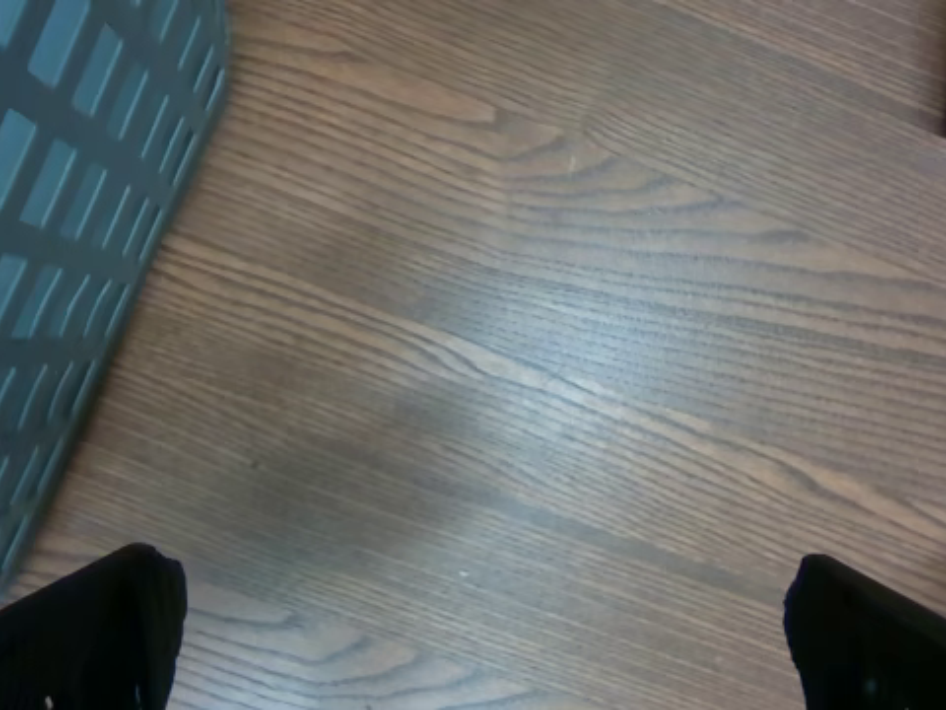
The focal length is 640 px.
> Right or left: which way to slide the gripper toward the grey lattice basket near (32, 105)? Return JSON.
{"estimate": "left"}
> What forward distance along the approach axis separates the fingertips from the grey lattice basket? Answer in meters. Return JSON.
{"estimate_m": 0.108}
> State the up/down offset of the grey lattice basket from the gripper's pointing line in the gripper's frame. Answer in meters. Return JSON. Positive means up.
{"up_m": 0.058}
